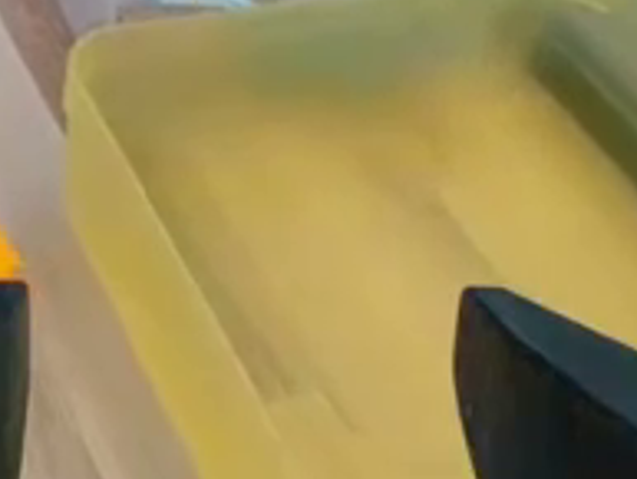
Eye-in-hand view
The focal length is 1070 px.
Input: Tell which is farther away: the spot at (542, 381) or the spot at (235, 64).
Output: spot at (235, 64)
Input: What's the distance from my viewpoint to the spot at (632, 417), in inches?
Output: 3.2
Input: distance camera the spot at (292, 94)
Use inches.
Output: 16.4
Input: If you measured straight from the spot at (632, 417) to the spot at (235, 64) with a ruler, what would you get, in inches?
Output: 12.5
